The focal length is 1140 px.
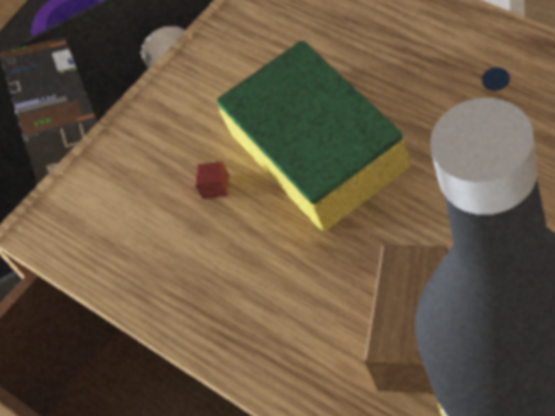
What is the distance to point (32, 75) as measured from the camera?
43.78 inches

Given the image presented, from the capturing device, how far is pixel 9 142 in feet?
4.149

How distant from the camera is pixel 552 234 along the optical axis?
0.383 metres

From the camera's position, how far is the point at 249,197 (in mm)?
714

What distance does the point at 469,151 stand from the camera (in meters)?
0.324

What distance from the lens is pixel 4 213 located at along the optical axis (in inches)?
52.70

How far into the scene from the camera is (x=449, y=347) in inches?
15.69

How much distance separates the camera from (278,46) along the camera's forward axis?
775 millimetres

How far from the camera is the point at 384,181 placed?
27.02 inches
